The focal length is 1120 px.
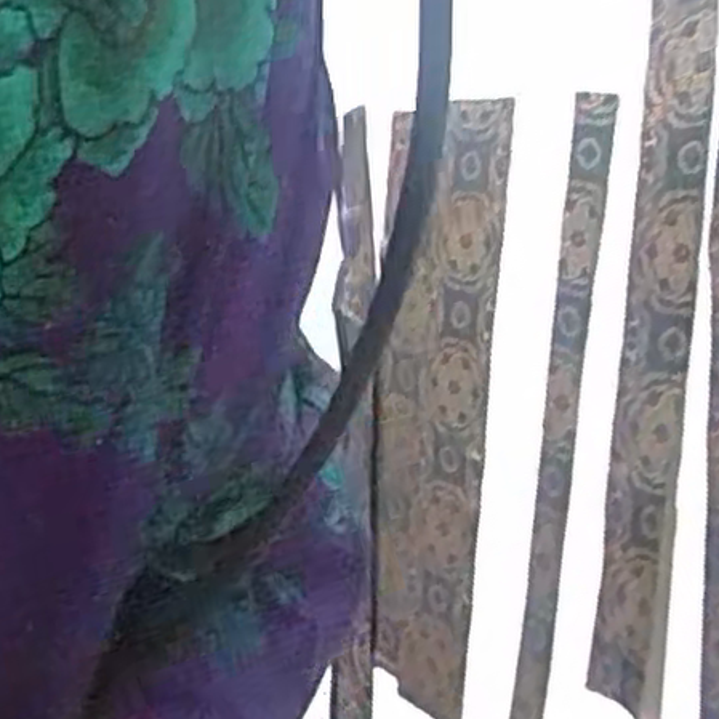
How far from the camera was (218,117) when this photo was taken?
23.2 centimetres

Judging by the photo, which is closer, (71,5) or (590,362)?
(71,5)

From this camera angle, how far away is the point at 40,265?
0.213 m

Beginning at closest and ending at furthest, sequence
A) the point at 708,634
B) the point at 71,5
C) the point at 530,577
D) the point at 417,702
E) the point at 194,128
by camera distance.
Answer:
the point at 71,5 → the point at 194,128 → the point at 708,634 → the point at 530,577 → the point at 417,702

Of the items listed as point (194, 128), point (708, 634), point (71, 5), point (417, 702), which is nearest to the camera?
point (71, 5)

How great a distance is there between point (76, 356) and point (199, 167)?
4.7 cm

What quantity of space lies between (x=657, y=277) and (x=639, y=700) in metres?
0.230

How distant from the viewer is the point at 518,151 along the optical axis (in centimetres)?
68.4

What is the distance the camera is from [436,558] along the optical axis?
2.491 feet

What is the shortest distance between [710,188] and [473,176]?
0.173 meters

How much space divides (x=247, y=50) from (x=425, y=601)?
58.8 cm

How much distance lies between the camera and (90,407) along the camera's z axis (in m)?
0.228

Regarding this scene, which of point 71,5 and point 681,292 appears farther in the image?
point 681,292

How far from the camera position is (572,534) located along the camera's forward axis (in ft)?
2.157

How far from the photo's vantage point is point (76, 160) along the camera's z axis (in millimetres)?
211

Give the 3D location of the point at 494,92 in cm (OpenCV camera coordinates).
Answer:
(8.4, -16.8, 70.1)

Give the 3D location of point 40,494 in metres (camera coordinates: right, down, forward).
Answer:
(-0.066, 0.028, 0.228)

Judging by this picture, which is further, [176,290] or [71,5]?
[176,290]

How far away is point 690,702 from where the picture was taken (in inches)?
23.47

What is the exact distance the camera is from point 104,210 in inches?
8.57

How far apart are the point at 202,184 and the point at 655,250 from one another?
1.373 feet

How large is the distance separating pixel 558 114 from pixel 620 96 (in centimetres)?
4.8

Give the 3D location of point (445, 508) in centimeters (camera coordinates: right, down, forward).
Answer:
(5.7, 9.9, 75.0)
